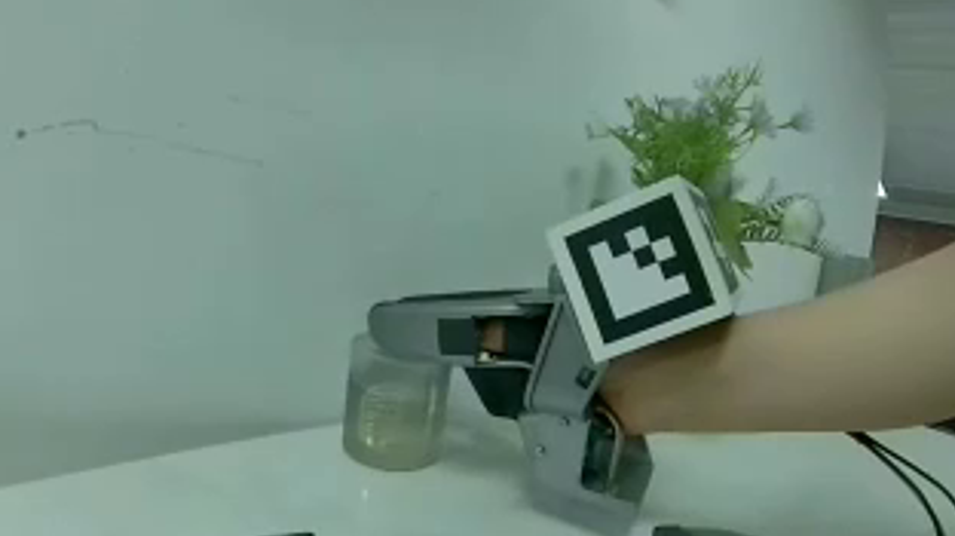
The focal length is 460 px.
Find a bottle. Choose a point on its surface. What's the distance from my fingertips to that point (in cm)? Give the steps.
Where the fingertips would meet: pixel (518, 525), depth ≈ 11.0 cm
Bottle: pixel (396, 402), depth ≈ 27.4 cm
Forward = object depth - fingertip depth = 27.4 - 11.0 = 16.4 cm
Right of the fingertips ≈ -6.3 cm
Down from the fingertips ≈ 0.1 cm
Straight-line distance = sqrt(forward^2 + right^2 + down^2) = sqrt(16.4^2 + (-6.3)^2 + 0.1^2) = 17.6 cm
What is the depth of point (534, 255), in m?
0.420
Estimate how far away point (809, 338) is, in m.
0.187
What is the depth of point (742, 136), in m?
0.335
